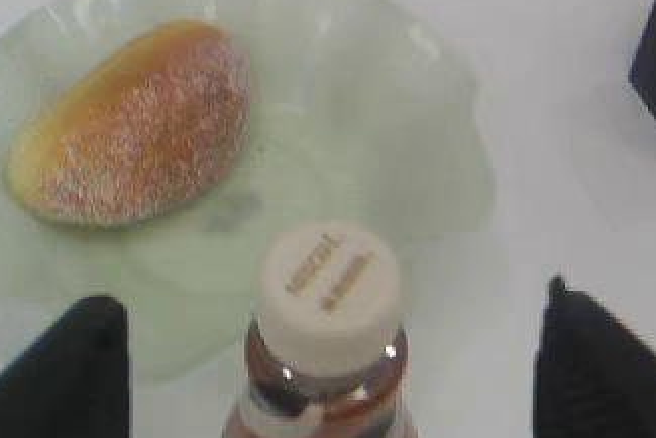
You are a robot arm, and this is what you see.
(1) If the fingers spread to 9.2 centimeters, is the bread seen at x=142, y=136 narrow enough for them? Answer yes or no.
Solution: Yes.
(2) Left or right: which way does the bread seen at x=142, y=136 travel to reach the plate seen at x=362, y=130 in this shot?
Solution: right
